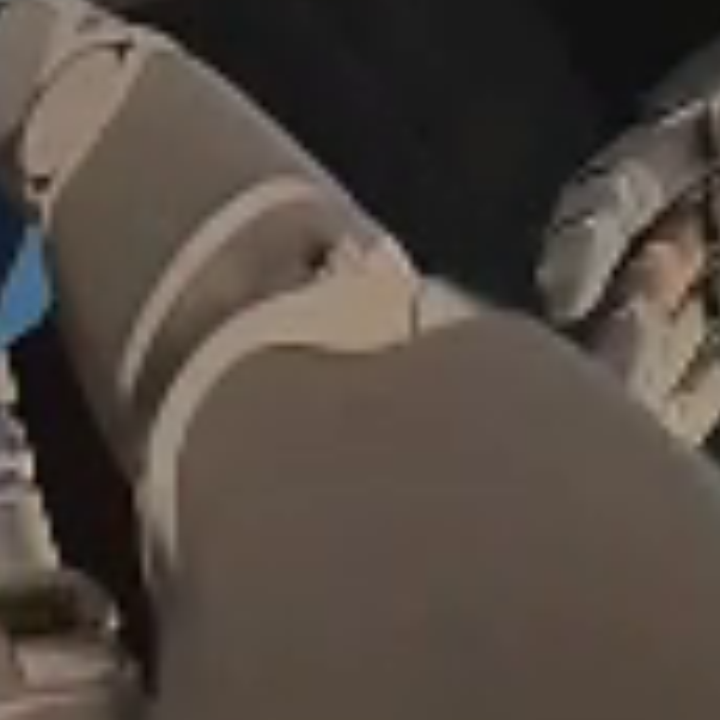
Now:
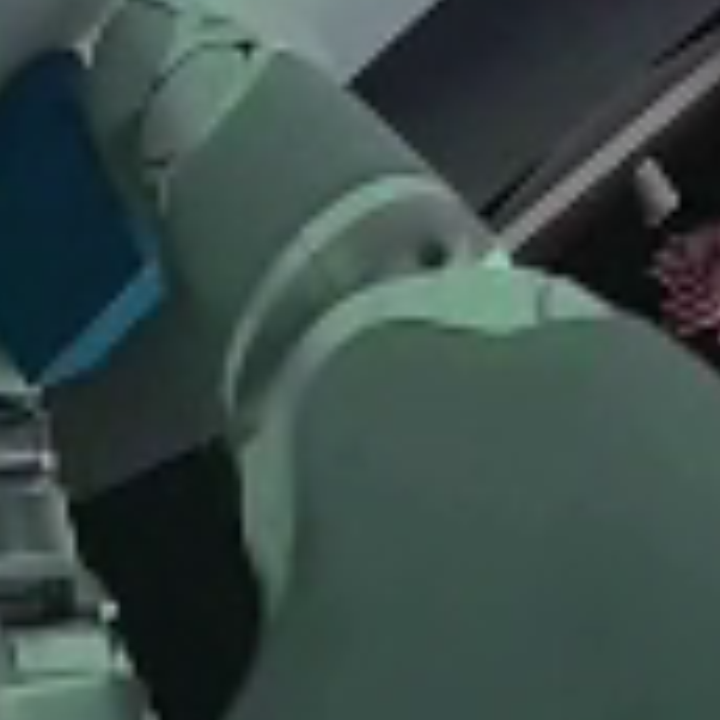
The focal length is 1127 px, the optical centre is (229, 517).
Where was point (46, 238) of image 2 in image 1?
moved
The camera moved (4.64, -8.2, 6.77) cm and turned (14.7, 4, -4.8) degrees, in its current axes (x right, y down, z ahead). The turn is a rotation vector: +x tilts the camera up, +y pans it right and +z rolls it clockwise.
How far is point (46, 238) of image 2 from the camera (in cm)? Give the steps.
Match in image 1: it moved, so can't triangulate
Depth by eye: about 12.5 cm
